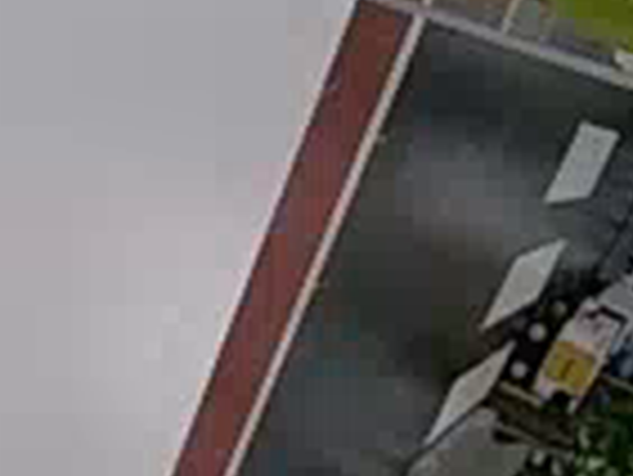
Input: Tell me which of the surface at column 329, row 231 and the surface at column 558, row 325 is more distant from the lens.
Output: The surface at column 558, row 325.
Input: How far do you reckon the surface at column 132, row 298 is from the surface at column 307, row 383?
Output: 3.15 metres.
Input: how far apart the surface at column 235, row 145 and the surface at column 329, row 231
Output: 2.62 metres.
Input: How far away from the viewer does the surface at column 132, row 298 sit?
Output: 0.42 metres.
Input: The surface at column 307, row 383 — depth?
Output: 3.53 metres.
Input: Depth estimate for the surface at column 132, row 330, please.
Output: 0.44 metres.
